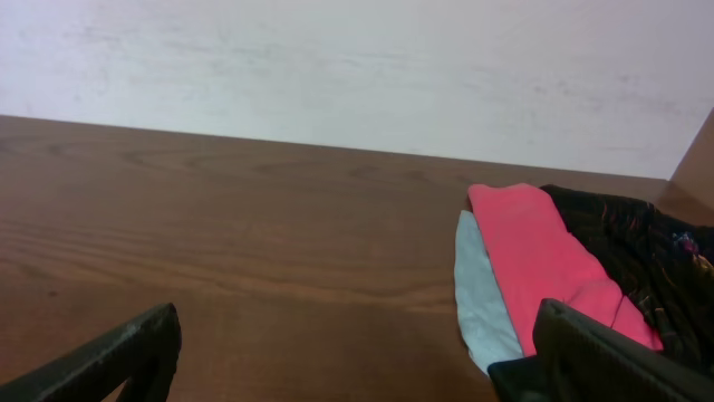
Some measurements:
how far in front of the tool tip is the fabric at pixel (543,264), along the approach
Give it in millimeters. Answer in JSON.
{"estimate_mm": 236}
Say whether the arm needs to shift left or right to align with the fabric at pixel (543,264). Answer in JSON.
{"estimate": "right"}
